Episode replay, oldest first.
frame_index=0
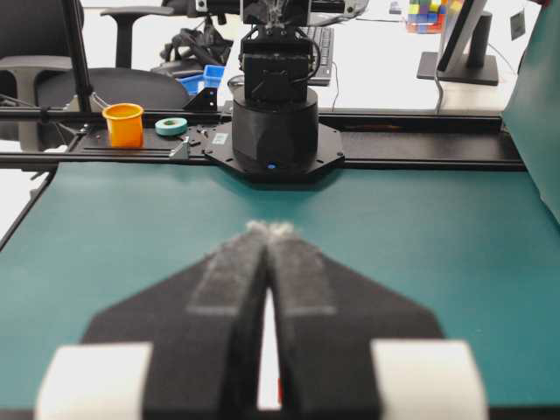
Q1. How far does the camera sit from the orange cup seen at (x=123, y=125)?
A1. roughly 87.0 cm

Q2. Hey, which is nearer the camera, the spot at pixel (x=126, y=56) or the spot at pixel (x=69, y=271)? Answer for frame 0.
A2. the spot at pixel (x=69, y=271)

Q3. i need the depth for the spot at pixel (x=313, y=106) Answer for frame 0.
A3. roughly 78.6 cm

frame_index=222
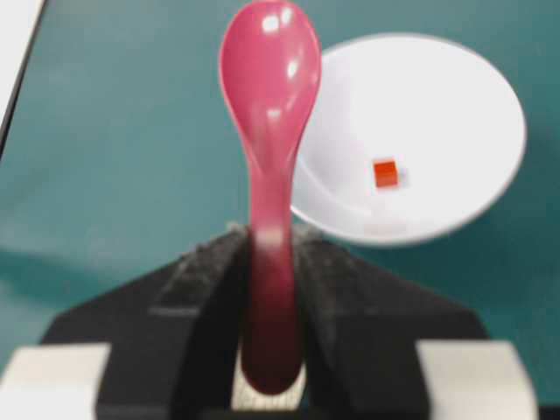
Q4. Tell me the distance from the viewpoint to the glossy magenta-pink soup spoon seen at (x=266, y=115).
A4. roughly 16.4 cm

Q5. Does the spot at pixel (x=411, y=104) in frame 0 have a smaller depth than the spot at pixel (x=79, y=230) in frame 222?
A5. nope

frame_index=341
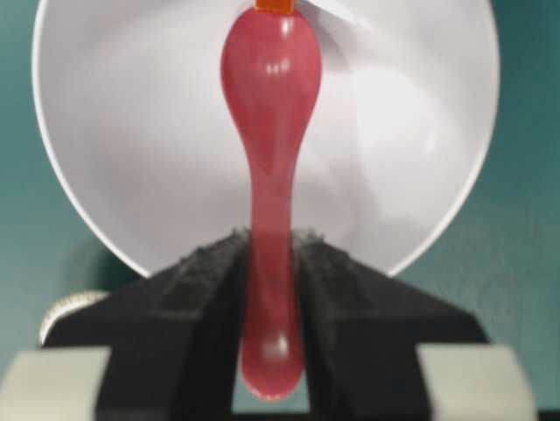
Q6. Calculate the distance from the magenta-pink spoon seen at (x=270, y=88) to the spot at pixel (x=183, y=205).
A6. roughly 7.8 cm

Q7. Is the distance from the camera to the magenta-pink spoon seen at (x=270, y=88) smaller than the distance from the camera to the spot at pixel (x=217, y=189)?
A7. yep

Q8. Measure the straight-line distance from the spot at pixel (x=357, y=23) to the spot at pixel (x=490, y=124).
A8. roughly 7.3 cm

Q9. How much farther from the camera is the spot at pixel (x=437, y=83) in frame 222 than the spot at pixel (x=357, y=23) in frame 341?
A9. 15.8 cm

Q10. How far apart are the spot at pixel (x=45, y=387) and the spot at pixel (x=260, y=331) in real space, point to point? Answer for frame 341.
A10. roughly 9.0 cm

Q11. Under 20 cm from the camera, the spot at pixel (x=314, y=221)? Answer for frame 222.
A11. nope

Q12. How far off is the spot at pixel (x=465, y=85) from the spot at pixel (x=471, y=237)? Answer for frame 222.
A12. roughly 9.7 cm

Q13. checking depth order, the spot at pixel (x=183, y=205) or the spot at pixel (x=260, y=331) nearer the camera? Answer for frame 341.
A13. the spot at pixel (x=260, y=331)

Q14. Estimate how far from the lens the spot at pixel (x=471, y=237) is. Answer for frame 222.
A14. roughly 35.6 cm

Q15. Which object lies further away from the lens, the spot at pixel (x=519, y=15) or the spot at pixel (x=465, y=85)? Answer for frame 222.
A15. the spot at pixel (x=519, y=15)

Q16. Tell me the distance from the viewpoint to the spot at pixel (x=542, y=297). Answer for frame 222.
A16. roughly 32.7 cm

